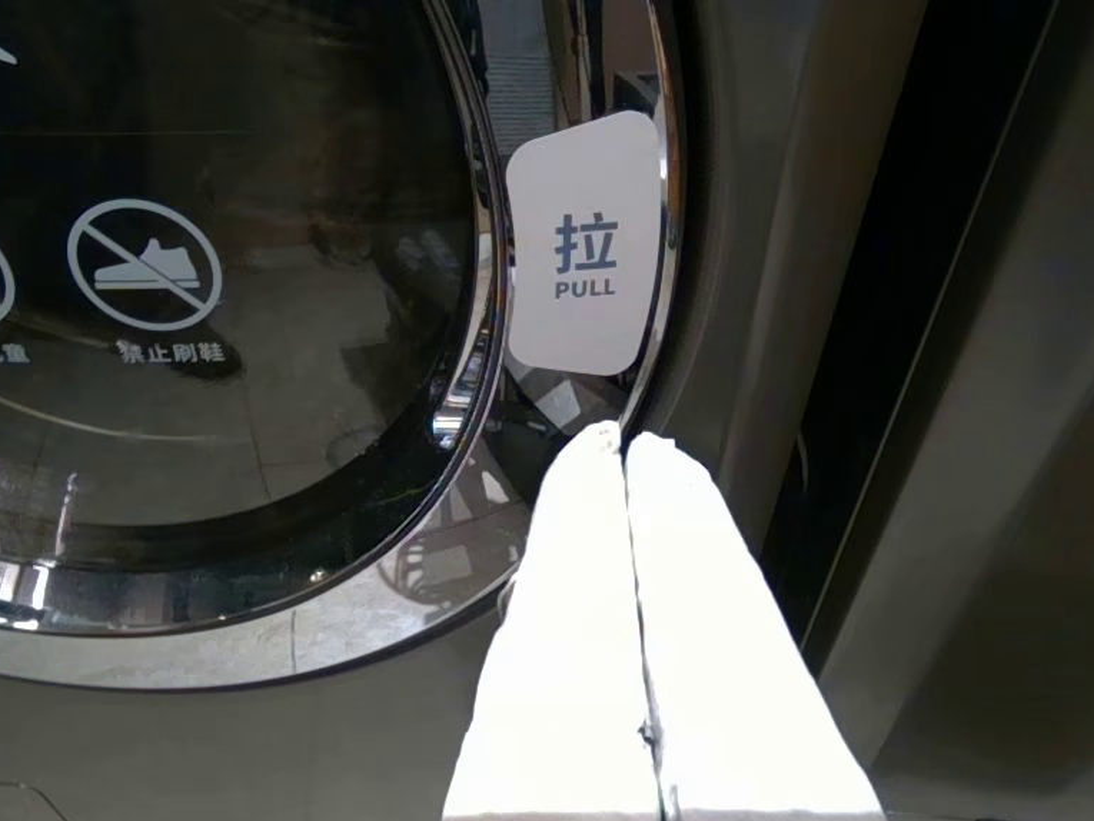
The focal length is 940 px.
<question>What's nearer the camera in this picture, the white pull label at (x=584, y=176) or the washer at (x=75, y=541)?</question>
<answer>the white pull label</answer>
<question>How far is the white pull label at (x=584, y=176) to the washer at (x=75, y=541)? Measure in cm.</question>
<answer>30.6 centimetres</answer>
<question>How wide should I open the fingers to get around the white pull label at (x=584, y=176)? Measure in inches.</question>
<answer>1.9 inches</answer>
